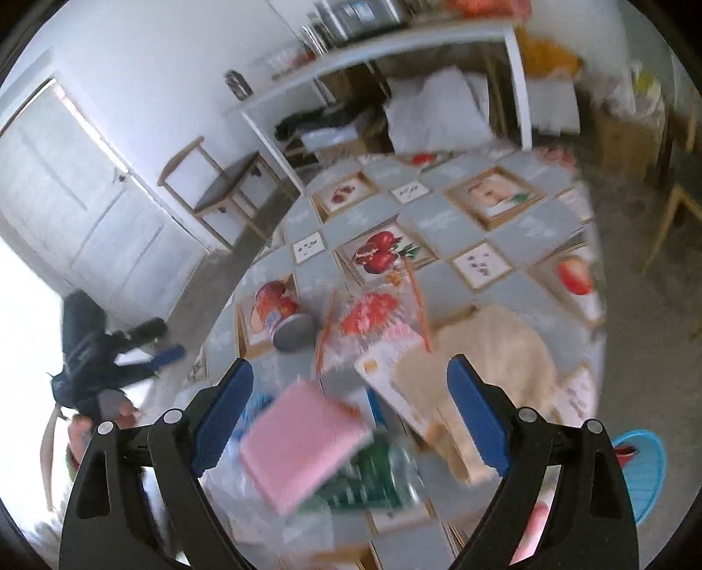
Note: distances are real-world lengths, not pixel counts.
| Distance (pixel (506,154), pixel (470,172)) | 4 inches |
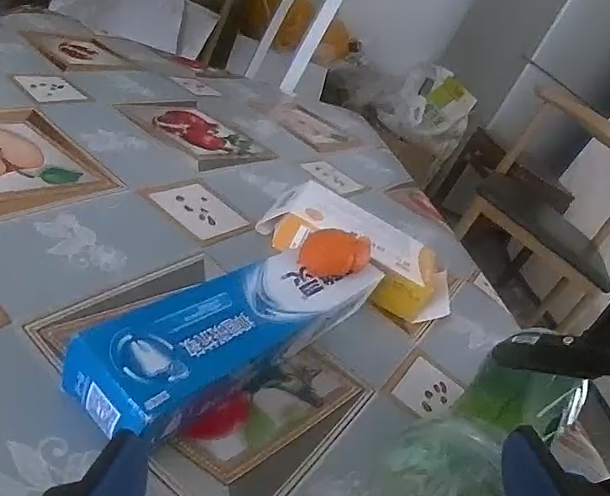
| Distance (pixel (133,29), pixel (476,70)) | 57 inches |
